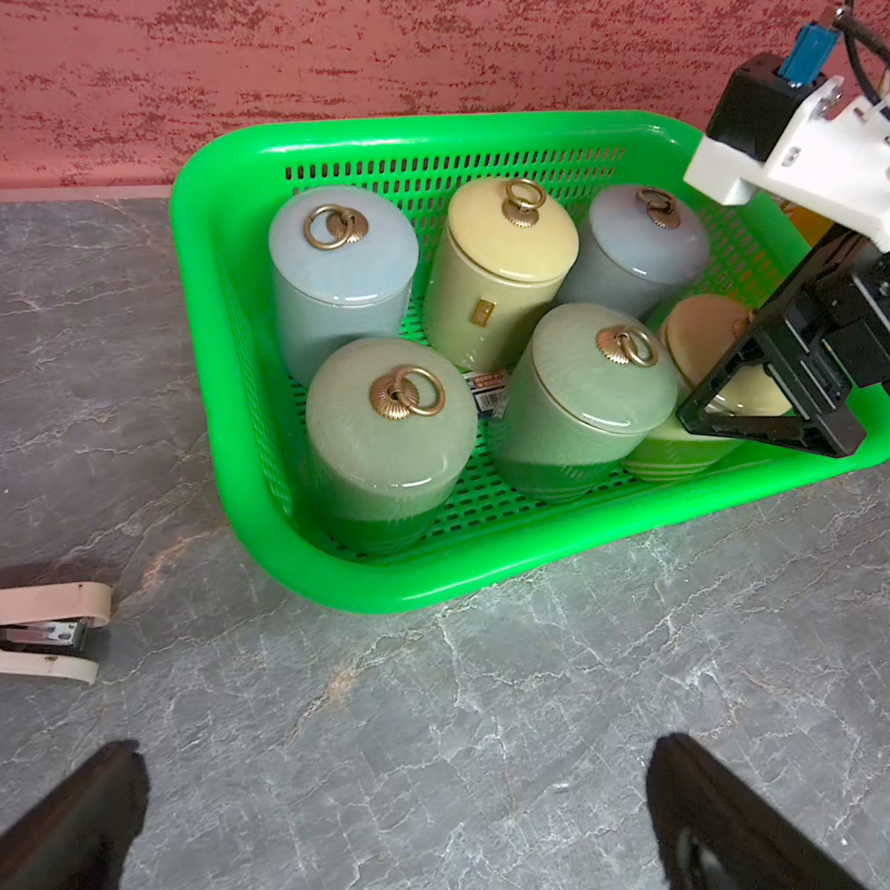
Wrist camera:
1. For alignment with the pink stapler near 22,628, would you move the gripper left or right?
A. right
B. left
B.
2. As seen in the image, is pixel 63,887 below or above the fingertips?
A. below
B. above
A.
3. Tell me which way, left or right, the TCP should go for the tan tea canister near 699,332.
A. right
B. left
A.
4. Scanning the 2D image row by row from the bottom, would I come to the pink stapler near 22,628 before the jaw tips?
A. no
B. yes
A.
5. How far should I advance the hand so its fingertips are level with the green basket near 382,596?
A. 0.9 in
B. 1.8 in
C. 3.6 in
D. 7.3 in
C.
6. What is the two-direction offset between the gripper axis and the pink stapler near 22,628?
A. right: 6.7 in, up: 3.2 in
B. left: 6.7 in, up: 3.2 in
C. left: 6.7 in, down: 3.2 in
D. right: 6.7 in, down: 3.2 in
C.
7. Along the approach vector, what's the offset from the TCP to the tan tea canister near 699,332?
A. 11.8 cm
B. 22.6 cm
B.
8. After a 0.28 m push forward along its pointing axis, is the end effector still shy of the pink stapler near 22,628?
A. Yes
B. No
B.
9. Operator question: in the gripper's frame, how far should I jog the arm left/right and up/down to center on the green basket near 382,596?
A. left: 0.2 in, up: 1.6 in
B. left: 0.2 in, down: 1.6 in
B.
